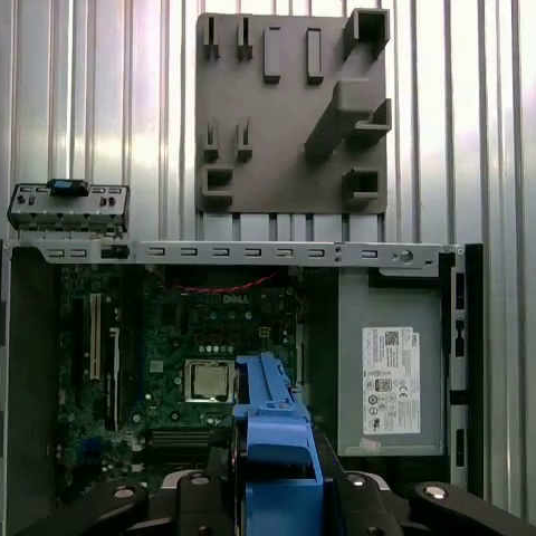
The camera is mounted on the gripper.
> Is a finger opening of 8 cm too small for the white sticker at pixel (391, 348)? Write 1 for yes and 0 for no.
0
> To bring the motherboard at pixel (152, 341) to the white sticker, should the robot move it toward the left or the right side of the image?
right
